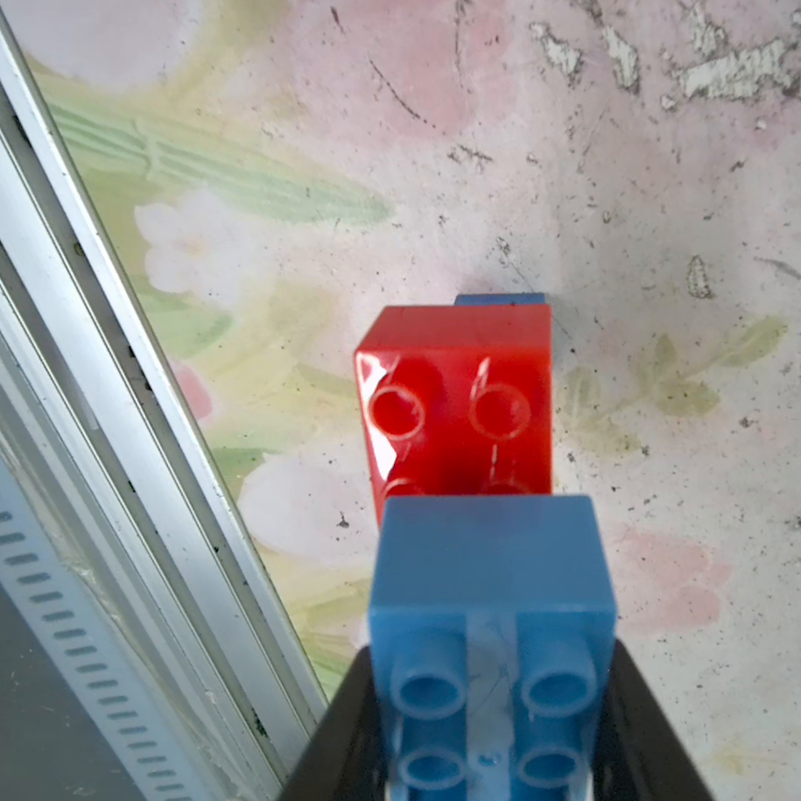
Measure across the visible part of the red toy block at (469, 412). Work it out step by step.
Actual span ≈ 3.0 cm
Opposite edges: (362, 415), (550, 411)
Span in pixels = √((550 − 362)² + (415 − 411)²) = 188 px
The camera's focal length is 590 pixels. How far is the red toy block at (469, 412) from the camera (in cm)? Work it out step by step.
Distance from the camera = focal length × actual span ÷ span in pixels = 590 × 3.0 ÷ 188 = 9.4 cm
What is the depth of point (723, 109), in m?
0.182
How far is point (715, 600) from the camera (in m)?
0.254
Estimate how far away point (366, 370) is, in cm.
9.5
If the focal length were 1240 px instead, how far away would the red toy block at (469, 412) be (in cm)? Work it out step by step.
Distance from the camera = focal length × actual span ÷ span in pixels = 1240 × 3.0 ÷ 188 = 19.8 cm
